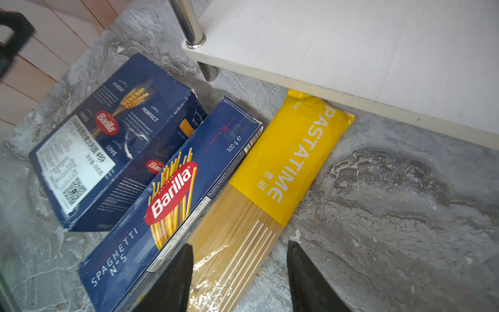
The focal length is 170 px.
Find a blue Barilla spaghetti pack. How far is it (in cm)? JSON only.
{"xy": [97, 160], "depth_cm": 19.9}
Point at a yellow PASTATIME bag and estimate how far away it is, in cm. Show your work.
Pixel: (232, 239)
Edge pixels: (227, 185), (286, 222)
Size in the image = √((286 - 227)² + (222 - 185)²) = 70 px
True size ≈ 7.8 cm
Depth = focal length × true size / size in the image = 170 × 7.8 / 70 = 18.9 cm
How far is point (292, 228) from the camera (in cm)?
20.3
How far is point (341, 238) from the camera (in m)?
0.190
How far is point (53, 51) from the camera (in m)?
0.406
